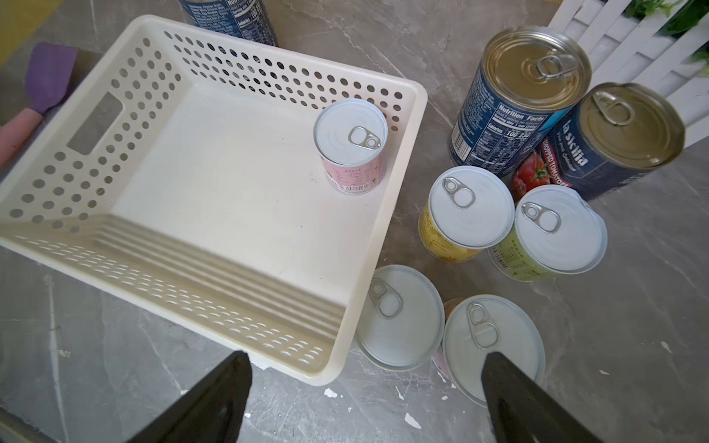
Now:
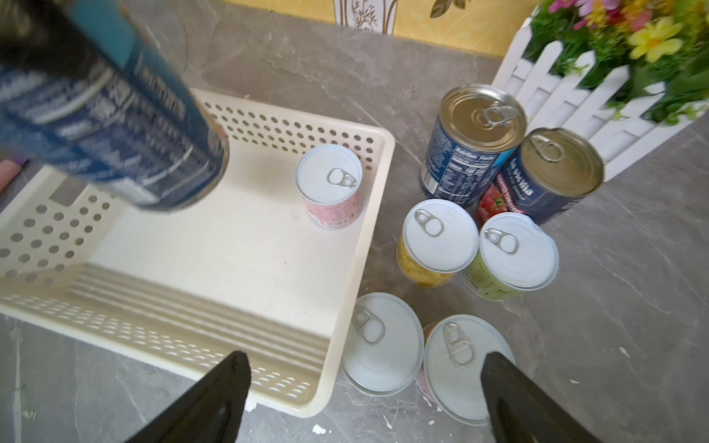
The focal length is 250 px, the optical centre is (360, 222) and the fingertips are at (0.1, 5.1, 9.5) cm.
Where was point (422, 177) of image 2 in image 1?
[452, 141]
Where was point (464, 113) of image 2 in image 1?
[513, 63]
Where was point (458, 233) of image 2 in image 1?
[491, 205]
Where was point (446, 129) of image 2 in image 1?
[489, 81]
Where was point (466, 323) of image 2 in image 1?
[493, 304]
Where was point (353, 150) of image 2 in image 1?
[379, 107]
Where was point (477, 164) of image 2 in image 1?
[522, 126]
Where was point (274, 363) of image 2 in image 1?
[288, 325]
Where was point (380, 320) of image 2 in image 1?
[398, 294]
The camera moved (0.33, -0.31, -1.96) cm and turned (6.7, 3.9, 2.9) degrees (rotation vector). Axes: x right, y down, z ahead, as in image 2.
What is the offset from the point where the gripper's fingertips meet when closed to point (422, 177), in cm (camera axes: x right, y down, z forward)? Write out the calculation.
Same point in image 1: (452, 141)
Lens distortion: small
Corrected for the turn = (452, 141) rotated by (-6.7, -3.9, -2.9) degrees = (427, 170)
Shift in y = 170 - 177 = -7 px, too small to triangulate
Depth ≈ 32.4 cm
Right of the camera ≈ 8.0 cm
Down from the camera ≈ -5.6 cm
Offset = (right, down, depth) - fingertips = (8.0, -5.6, 32.4) - (0.1, 5.1, 9.5) = (7.9, -10.7, 22.9) cm
Would the fingertips close on that exact spot? no
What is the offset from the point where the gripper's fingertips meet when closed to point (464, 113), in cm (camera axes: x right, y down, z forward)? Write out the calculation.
Same point in image 1: (513, 63)
Lens distortion: small
Corrected for the turn = (513, 63) rotated by (-6.7, -3.9, -2.9) degrees = (475, 100)
Shift in y = 100 - 113 = -13 px
Pixels from centre = 100 - 222 = -122 px
Depth = (focal length * move down - pixels from centre * move ahead) / shift = (250 * (-0.31) - (-122) * (-1.96)) / (-13) = (-77.5 - 239.12) / (-13) = -316.62 / (-13) = 24.4 cm
Right of the camera ≈ 10.1 cm
Down from the camera ≈ -9.9 cm
Offset = (right, down, depth) - fingertips = (10.1, -9.9, 24.4) - (0.1, 5.1, 9.5) = (10.0, -15.0, 14.9) cm
Would the fingertips close on that exact spot? no
